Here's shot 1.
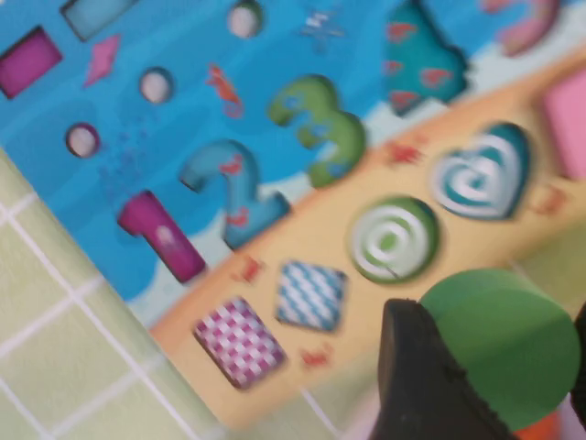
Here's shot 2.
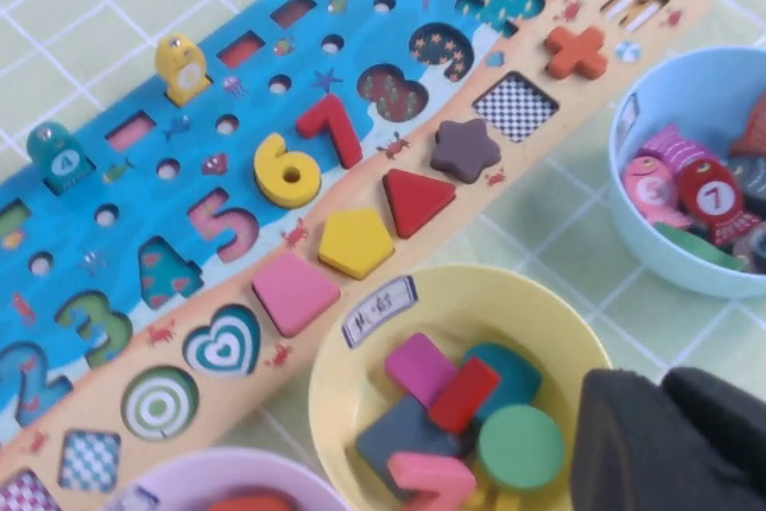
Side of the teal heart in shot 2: left.
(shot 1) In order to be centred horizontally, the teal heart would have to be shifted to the left.
